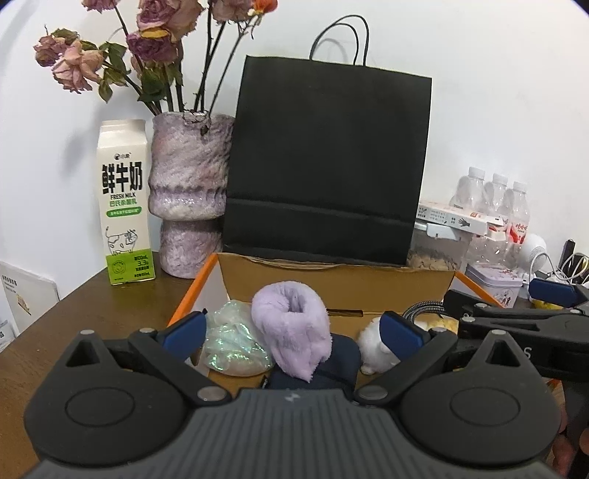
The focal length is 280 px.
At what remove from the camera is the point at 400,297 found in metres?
0.344

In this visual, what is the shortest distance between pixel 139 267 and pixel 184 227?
92mm

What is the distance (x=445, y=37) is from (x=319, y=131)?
35.4cm

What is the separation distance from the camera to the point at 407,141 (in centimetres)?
31.0

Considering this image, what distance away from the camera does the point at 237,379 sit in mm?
215

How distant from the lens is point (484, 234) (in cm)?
31.0

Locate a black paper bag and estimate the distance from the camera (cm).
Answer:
(327,165), 33.5 cm

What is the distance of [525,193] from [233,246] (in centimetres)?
55.5

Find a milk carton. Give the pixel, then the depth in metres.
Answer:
[124,202], 0.316 metres

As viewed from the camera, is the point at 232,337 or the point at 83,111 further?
the point at 83,111

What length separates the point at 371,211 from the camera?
34.6 cm

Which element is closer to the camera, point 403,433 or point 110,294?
point 403,433

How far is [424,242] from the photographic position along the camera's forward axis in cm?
37.2

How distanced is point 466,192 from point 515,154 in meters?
0.169

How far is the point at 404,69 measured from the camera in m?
0.376

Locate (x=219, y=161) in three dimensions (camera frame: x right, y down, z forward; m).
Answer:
(-0.100, -0.114, 0.352)

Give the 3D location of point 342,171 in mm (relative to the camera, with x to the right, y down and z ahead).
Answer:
(62, -93, 335)

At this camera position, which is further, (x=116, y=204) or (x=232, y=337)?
(x=116, y=204)

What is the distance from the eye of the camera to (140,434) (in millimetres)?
40
